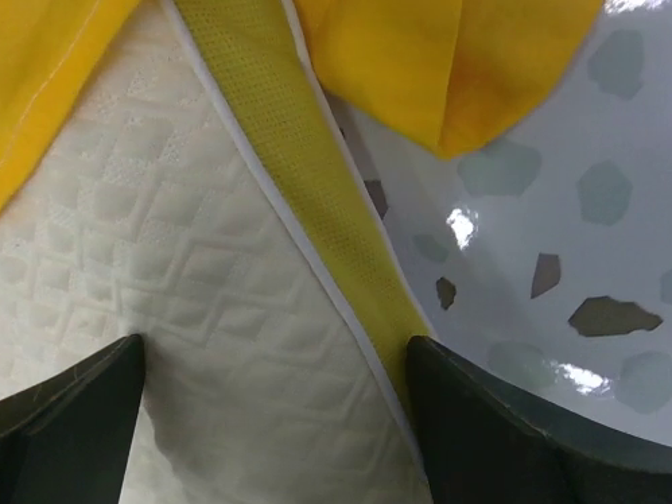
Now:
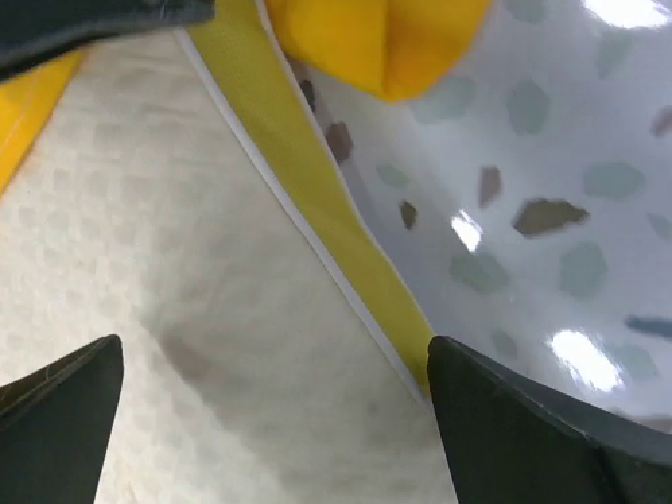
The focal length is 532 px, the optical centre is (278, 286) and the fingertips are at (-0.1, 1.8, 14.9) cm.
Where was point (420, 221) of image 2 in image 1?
[458, 302]
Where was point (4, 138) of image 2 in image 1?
out of view
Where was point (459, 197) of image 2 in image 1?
[508, 281]
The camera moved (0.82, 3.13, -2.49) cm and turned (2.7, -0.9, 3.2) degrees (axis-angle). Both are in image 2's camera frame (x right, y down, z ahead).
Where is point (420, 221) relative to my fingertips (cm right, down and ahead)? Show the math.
Match in image 1: (458, 302)
Lens distortion: small
With the camera's turn undone = (458, 302) rotated by (-2.7, 0.9, -3.2) degrees = (469, 317)
Disparity in y = 317 - 221 = 96 px
Pixels from centre = 317 - 286 = 31 px
Depth = (focal length * move down - pixels from centre * move ahead) / disparity = (532 * 3.13 - 31 * (-2.49)) / 96 = (1665.16 - (-77.19)) / 96 = 1742.35 / 96 = 18.1 cm
Right of the camera = (x - centre x) * depth / focal length = (420 - 278) * 18.1 / 532 = 4.8 cm
Down from the camera = (y - centre y) * depth / focal length = (221 - 286) * 18.1 / 532 = -2.2 cm
From the fingertips = (right, down, depth) - fingertips = (4.8, -2.2, 18.1) - (-0.1, 1.8, 14.9) = (4.9, -4.0, 3.2) cm
Would the fingertips close on that exact spot? no
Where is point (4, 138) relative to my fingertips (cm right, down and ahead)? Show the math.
Match in image 1: out of view, so can't triangulate
Estimated depth ~ 16.8 cm
Right of the camera = (x - centre x) * depth / focal length = (4 - 278) * 16.8 / 532 = -8.7 cm
Down from the camera = (y - centre y) * depth / focal length = (138 - 286) * 16.8 / 532 = -4.7 cm
From the fingertips = (right, down, depth) - fingertips = (-8.7, -4.7, 16.8) - (-0.1, 1.8, 14.9) = (-8.6, -6.5, 1.9) cm
Would the fingertips close on that exact spot? no
